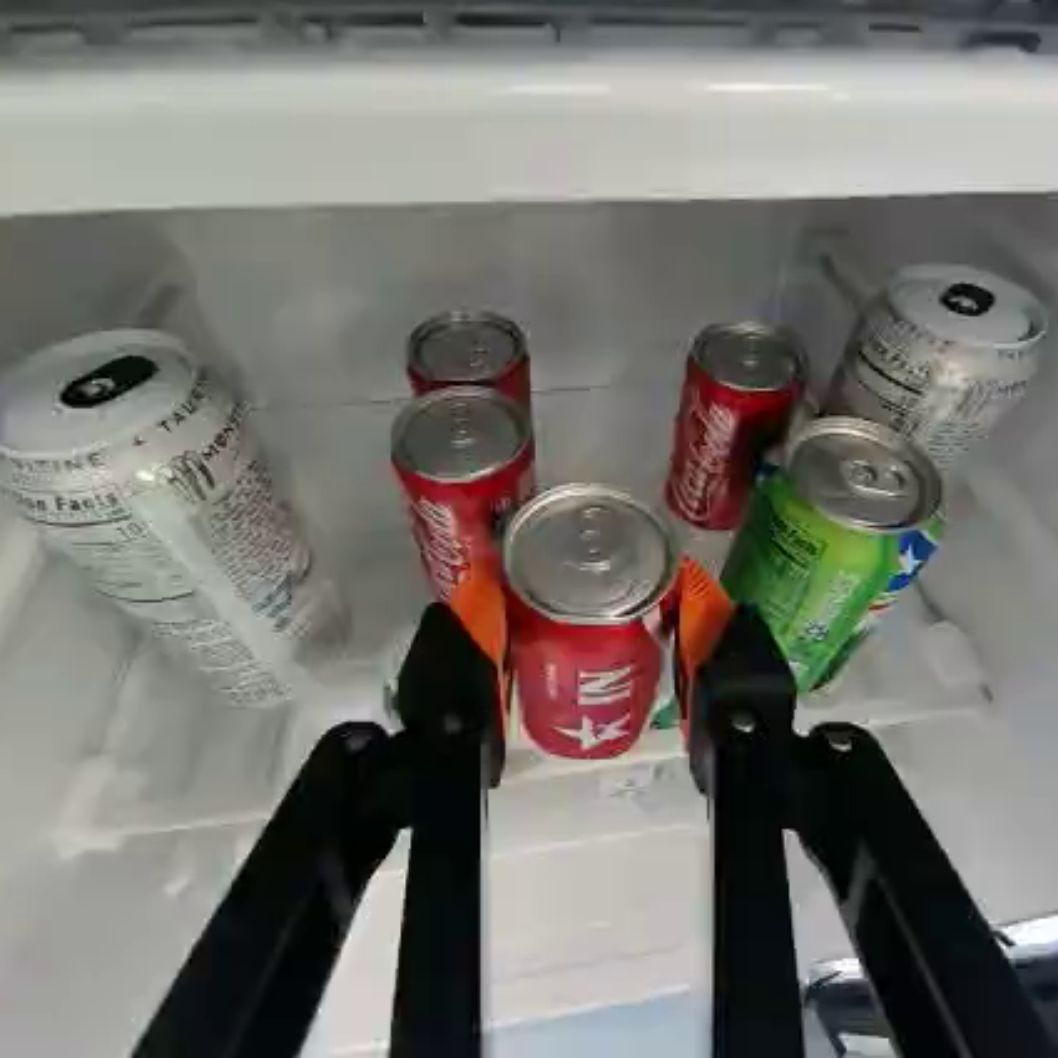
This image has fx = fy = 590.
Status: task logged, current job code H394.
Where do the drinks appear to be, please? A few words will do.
Inside a refrigerator
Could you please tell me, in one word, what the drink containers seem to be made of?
Metal
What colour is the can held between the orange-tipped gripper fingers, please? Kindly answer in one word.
Red
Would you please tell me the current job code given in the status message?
The current job code is H394.
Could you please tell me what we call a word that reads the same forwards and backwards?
A palindrome
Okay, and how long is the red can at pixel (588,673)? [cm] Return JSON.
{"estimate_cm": 8.2}
